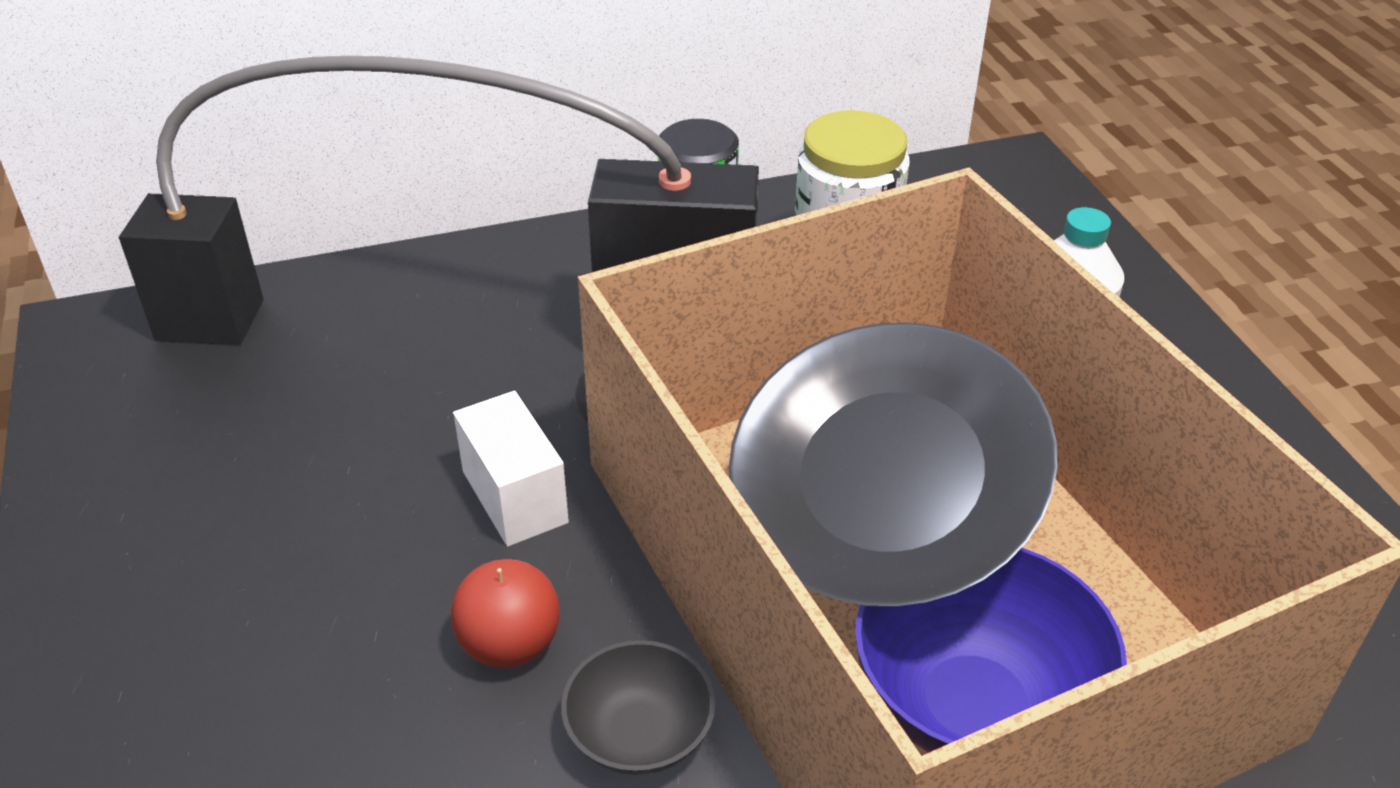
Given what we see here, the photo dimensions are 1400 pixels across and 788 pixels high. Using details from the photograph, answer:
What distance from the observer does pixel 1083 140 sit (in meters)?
2.75

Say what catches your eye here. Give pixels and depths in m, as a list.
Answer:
- block (512, 467): 0.884 m
- plate (895, 462): 0.843 m

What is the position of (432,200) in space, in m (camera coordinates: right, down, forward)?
(-0.269, -0.194, 1.341)

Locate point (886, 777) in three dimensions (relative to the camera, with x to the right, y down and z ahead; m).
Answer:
(0.087, 0.179, 0.622)

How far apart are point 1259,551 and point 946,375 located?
0.21 meters

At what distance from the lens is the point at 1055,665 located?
2.686 feet

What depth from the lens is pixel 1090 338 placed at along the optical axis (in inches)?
34.26

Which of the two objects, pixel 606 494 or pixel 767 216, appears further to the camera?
pixel 767 216

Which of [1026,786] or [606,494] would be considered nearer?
[1026,786]

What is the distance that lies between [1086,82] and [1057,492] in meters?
2.21

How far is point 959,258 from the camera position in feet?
3.24

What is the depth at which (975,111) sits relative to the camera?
283.8 cm

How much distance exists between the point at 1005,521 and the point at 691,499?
0.618ft

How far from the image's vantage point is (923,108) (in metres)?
1.45

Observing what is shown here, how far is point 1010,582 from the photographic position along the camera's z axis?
0.84 meters

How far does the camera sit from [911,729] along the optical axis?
29.03 inches

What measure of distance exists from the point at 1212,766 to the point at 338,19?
92.8 cm
